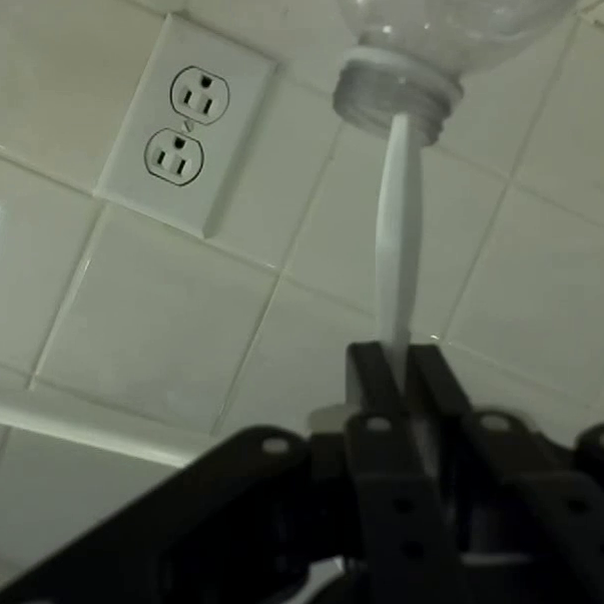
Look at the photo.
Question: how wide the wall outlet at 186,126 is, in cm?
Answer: Roughly 7.0cm.

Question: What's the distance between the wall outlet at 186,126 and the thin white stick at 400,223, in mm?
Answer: Roughly 279mm.

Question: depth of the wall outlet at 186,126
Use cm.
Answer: Roughly 42.5cm.

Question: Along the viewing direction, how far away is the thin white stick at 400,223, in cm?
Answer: Roughly 17.1cm.

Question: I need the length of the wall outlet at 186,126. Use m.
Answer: Roughly 0.112m.

